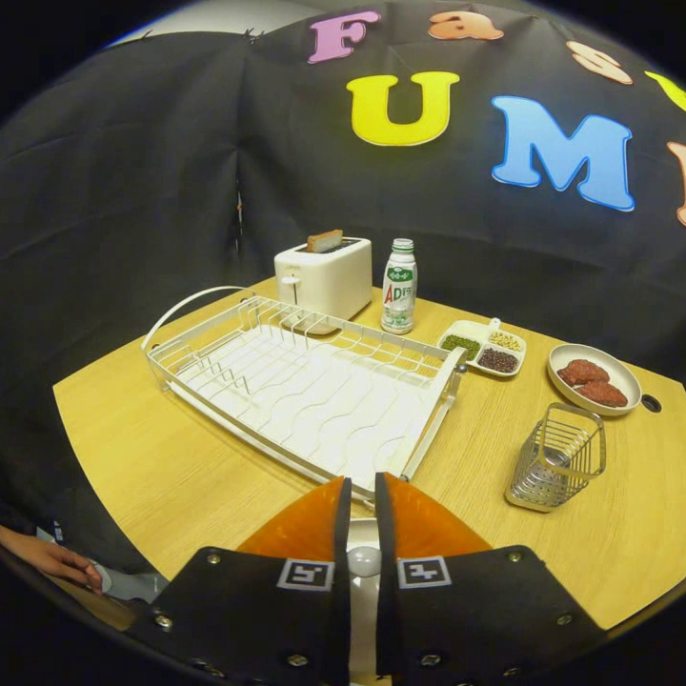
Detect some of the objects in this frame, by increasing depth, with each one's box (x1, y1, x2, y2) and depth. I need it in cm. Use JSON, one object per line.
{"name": "metal wire basket", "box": [505, 403, 606, 512], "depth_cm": 30.4}
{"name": "white dish rack", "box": [141, 287, 464, 505], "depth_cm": 41.0}
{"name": "red meat piece", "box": [575, 381, 628, 408], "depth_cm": 41.9}
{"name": "white divided plate", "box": [547, 344, 642, 416], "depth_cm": 45.8}
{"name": "red meat piece", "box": [557, 359, 610, 387], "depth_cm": 47.4}
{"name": "white bottle", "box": [381, 238, 418, 334], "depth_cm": 52.3}
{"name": "white toaster", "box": [274, 236, 373, 334], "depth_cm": 52.9}
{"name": "bread slice", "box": [307, 230, 343, 252], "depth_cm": 54.8}
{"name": "white divided plate", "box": [436, 318, 527, 377], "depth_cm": 59.1}

